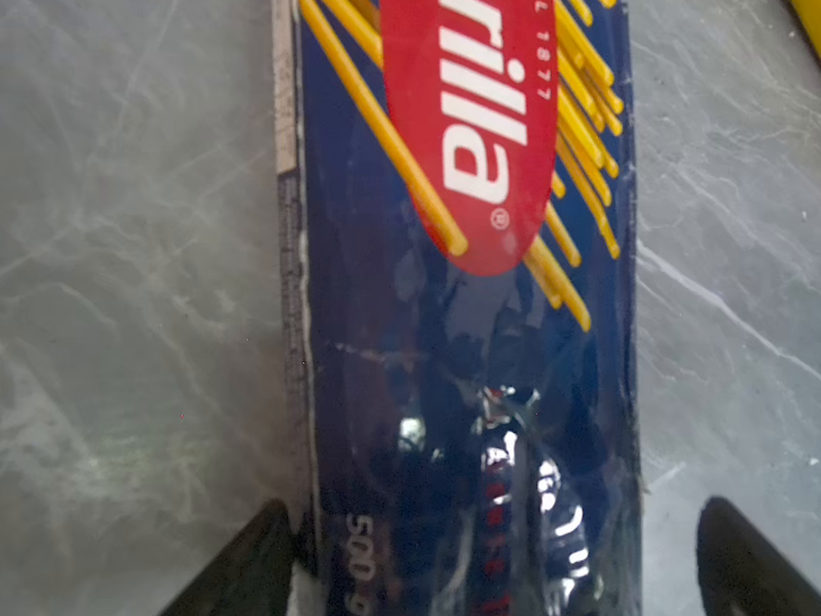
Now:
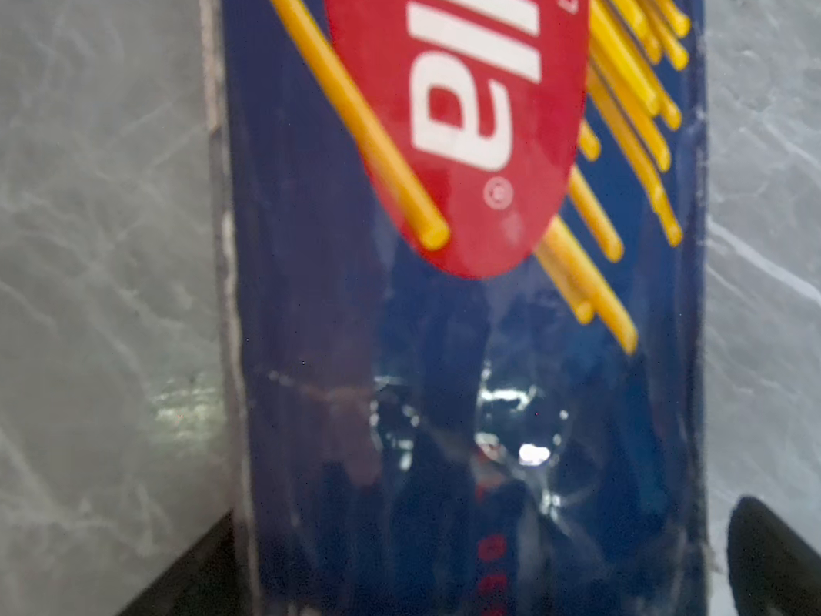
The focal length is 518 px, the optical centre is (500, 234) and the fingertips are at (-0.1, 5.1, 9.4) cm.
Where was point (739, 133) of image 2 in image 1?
[661, 179]
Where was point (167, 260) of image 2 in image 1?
[214, 272]
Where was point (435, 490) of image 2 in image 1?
[456, 423]
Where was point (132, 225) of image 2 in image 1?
[186, 243]
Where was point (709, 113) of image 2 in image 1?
[638, 165]
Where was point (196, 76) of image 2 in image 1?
[245, 126]
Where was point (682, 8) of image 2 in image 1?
[618, 93]
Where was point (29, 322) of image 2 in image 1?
[94, 323]
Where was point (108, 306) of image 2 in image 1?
[163, 310]
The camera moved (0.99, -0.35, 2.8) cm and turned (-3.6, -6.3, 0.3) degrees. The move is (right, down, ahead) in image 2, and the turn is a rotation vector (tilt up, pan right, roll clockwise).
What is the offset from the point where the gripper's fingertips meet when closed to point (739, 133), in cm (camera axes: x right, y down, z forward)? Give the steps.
In image 1: (661, 179)
Lens distortion: small, but non-square pixels can throw off triangulation
Depth by eye ≈ 11.2 cm
Right of the camera ≈ 5.2 cm
Down from the camera ≈ -2.0 cm
Offset = (right, down, depth) − fingertips = (5.2, -2.0, 11.2) − (-0.1, 5.1, 9.4) = (5.3, -7.1, 1.8) cm
Between the fingers? no
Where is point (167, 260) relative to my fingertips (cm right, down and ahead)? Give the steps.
In image 1: (214, 272)
Lens distortion: small
Corrected for the turn = (214, 272) rotated by (3.6, 6.3, -0.3) degrees = (285, 240)
Parallax in x = 285 − 167 = 118 px
Pixels from centre = 285 − 500 = -215 px
Depth = (focal length × move right − pixels from centre × move ahead) / parallax = (518 × 0.99 − (-215) × 2.8) / 118 = (512.82 − (-602)) / 118 = 1114.82 / 118 = 9.4 cm
Right of the camera = (x − centre x) × depth / focal length = (167 − 500) × 9.4 / 518 = -6.0 cm
Down from the camera = (y − centre y) × depth / focal length = (260 − 234) × 9.4 / 518 = 0.5 cm
Offset = (right, down, depth) − fingertips = (-6.0, 0.5, 9.4) − (-0.1, 5.1, 9.4) = (-5.9, -4.6, 0.0) cm
Between the fingers? no
